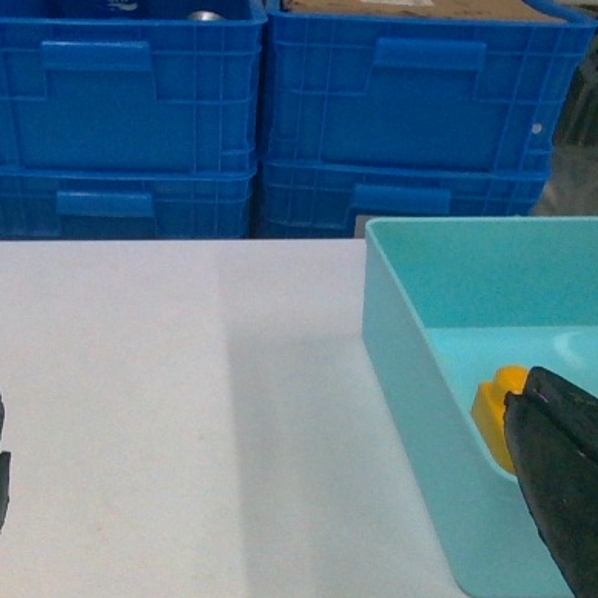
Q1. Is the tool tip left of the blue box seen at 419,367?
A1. yes

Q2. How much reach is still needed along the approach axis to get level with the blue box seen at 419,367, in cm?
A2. 19.1 centimetres

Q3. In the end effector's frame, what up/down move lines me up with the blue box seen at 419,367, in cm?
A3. down: 16.9 centimetres

